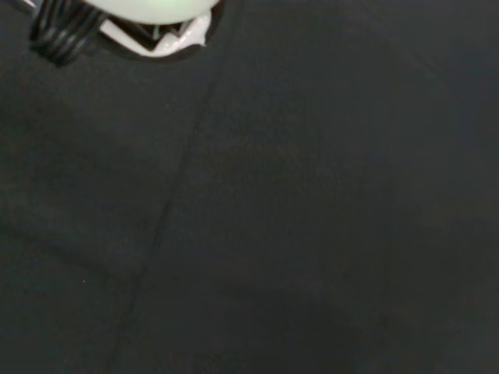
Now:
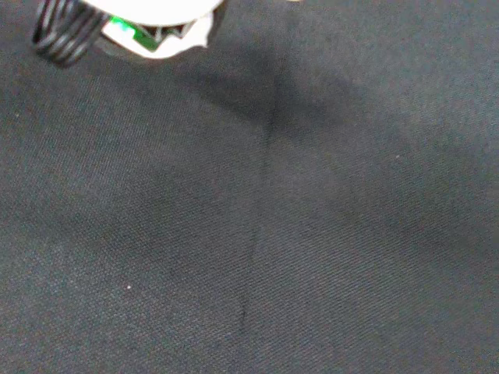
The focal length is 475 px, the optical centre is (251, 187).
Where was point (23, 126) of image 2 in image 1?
[41, 190]
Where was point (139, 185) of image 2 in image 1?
[92, 229]
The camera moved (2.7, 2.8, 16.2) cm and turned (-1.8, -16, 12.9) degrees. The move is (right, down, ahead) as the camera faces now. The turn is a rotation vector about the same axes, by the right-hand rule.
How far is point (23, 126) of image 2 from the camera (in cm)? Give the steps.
Match in image 1: (41, 190)
Lens distortion: small
Corrected for the turn = (41, 190) rotated by (1.8, 16, -12.9) degrees = (188, 204)
Shift in x = 188 − 23 = 165 px
Pixels from centre = 188 − 251 = -63 px
Depth = (focal length × move right − pixels from centre × move ahead) / shift = (475 × 2.7 − (-63) × 16.2) / 165 = (1282.5 − (-1020.6)) / 165 = 2303.1 / 165 = 14.0 cm
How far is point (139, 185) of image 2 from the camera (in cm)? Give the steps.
Match in image 1: (92, 229)
Lens distortion: small
Corrected for the turn = (92, 229) rotated by (1.8, 16, -12.9) degrees = (240, 231)
Shift in x = 240 − 139 = 101 px
Pixels from centre = 240 − 251 = -11 px
Depth = (focal length × move right − pixels from centre × move ahead) / shift = (475 × 2.7 − (-11) × 16.2) / 101 = (1282.5 − (-178.2)) / 101 = 1460.7 / 101 = 14.5 cm
